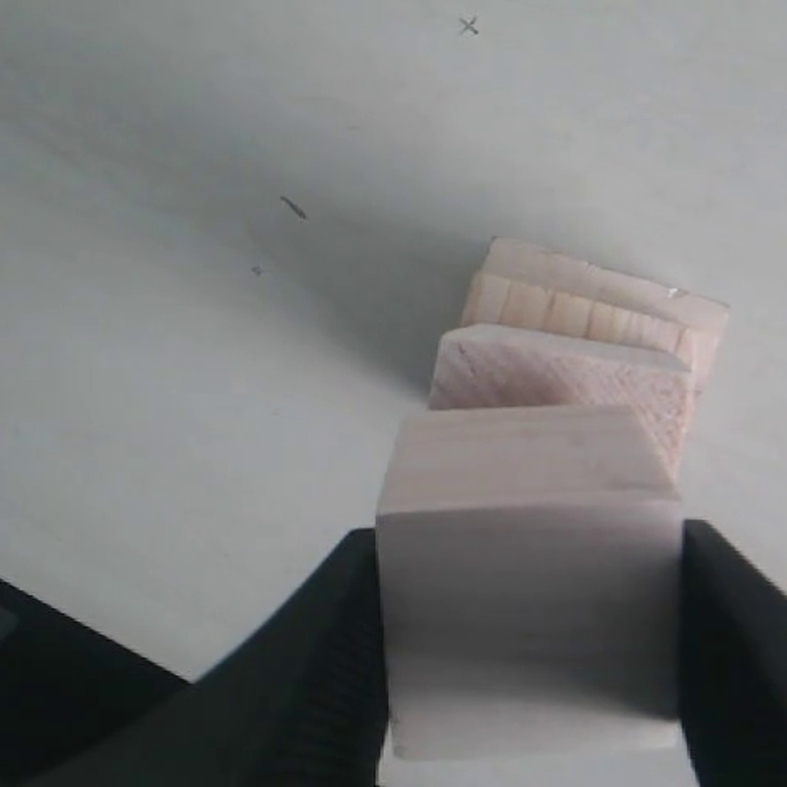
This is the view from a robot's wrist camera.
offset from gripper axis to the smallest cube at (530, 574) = Right 0 cm, up 1 cm.
